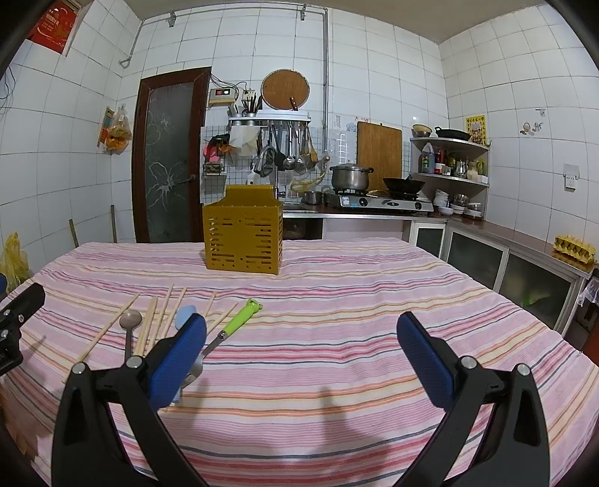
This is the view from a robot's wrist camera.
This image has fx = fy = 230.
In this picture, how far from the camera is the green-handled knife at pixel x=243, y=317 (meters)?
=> Approximately 0.285 meters.
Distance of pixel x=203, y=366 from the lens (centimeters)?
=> Approximately 19.8 centimeters.
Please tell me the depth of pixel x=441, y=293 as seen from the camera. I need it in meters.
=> Approximately 0.339 meters.
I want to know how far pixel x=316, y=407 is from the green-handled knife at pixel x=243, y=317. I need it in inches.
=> Approximately 6.3 inches.
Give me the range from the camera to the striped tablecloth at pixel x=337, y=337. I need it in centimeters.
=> Approximately 25.9 centimeters.
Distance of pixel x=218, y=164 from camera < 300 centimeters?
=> Yes.
